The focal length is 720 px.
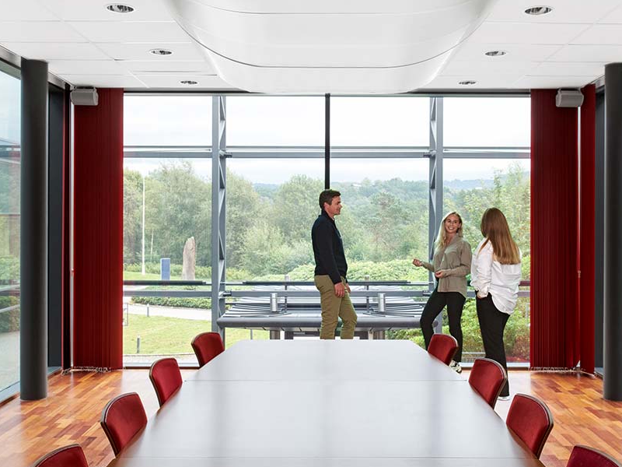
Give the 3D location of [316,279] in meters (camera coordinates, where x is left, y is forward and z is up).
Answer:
(-0.06, 6.83, -0.44)

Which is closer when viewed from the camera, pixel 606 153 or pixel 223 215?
pixel 606 153

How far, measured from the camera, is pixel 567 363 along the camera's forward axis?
7617 mm

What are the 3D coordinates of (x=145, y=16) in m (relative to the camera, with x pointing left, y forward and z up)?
(1.13, 4.92, 1.47)

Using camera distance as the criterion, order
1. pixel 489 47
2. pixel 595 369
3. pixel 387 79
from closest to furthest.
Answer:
1. pixel 387 79
2. pixel 489 47
3. pixel 595 369

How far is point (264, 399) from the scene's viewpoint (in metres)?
3.12

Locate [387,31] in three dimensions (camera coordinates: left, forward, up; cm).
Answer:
(-32, 299, 84)

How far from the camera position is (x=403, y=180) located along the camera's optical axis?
27.2ft

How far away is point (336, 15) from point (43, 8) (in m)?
2.78

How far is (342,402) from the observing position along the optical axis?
3060mm

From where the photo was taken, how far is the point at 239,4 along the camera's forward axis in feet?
8.58

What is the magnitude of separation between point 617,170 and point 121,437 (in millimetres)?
5191

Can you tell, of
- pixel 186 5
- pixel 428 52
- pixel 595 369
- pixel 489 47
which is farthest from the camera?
pixel 595 369

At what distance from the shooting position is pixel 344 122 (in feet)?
27.3

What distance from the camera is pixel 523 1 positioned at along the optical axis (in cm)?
450

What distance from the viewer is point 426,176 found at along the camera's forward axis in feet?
27.2

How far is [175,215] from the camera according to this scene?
8265 mm

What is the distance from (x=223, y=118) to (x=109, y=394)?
3.35 metres

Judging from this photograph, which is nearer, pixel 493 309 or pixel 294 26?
pixel 294 26

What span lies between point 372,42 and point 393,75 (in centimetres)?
110

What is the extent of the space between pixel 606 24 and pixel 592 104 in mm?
2477

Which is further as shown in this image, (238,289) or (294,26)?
(238,289)

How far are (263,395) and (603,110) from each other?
5.85 m
